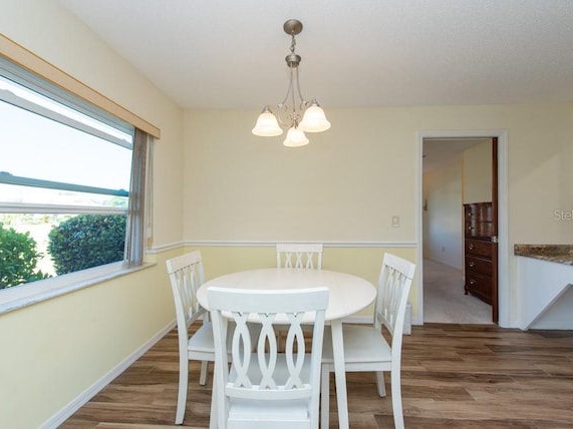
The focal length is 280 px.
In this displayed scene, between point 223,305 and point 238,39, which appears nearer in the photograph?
point 223,305

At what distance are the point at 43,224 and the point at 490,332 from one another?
3.72 metres

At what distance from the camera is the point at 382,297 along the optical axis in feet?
6.20

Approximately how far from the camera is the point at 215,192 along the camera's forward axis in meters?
3.11

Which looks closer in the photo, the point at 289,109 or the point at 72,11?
the point at 72,11

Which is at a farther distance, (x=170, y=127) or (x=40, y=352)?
(x=170, y=127)

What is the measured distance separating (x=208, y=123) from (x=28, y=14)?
172cm

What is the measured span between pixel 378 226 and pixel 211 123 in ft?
6.97

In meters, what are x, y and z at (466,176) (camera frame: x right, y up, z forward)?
(2.97, 0.62, 4.56)

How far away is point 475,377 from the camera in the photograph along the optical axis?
6.46 feet

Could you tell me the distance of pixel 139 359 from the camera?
2252mm

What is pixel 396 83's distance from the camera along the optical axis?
7.88 feet

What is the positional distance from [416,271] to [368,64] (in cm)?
201

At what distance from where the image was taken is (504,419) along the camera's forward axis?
1568 mm

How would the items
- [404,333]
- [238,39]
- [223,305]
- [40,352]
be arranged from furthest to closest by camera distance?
[404,333] > [238,39] > [40,352] > [223,305]

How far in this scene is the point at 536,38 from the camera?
1.77m

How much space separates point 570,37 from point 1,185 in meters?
3.36

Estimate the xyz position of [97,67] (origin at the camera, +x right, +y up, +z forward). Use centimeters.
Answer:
(-122, 96, 185)

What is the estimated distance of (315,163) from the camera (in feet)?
9.88

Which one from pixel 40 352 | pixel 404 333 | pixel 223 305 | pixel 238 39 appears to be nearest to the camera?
pixel 223 305

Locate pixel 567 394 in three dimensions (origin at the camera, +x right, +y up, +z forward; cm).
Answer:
(182, -116, 178)

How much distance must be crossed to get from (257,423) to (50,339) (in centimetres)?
125

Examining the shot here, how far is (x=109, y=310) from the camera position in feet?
6.47
